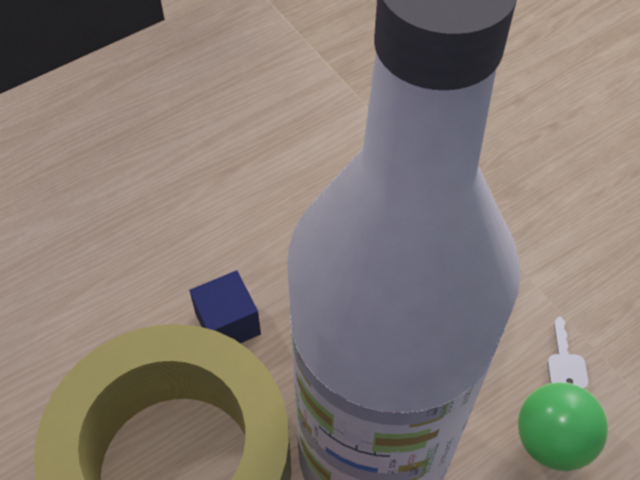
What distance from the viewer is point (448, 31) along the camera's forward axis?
176 millimetres

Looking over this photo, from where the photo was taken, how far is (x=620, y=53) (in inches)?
66.09

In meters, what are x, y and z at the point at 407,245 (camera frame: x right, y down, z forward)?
(0.024, 0.002, 0.235)

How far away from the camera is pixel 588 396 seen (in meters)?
0.412

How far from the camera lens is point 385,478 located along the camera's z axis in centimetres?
35.2

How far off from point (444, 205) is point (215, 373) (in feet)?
0.694

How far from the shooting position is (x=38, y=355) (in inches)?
18.33

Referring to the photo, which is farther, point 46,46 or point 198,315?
point 46,46

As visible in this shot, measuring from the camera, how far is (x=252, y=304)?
451 millimetres

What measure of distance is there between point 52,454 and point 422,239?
0.769 feet

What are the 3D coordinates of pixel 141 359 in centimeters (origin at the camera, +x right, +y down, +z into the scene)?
(-8.6, 5.7, 41.2)

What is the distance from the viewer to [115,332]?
473 mm

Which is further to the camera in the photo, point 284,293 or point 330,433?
point 284,293

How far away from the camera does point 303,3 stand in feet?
5.752

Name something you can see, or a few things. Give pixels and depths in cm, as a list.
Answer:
- block [226, 307]: 45.0 cm
- key [566, 362]: 46.0 cm

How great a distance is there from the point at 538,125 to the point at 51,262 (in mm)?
1239

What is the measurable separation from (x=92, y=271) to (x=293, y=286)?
252 mm

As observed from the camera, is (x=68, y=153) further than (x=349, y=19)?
No
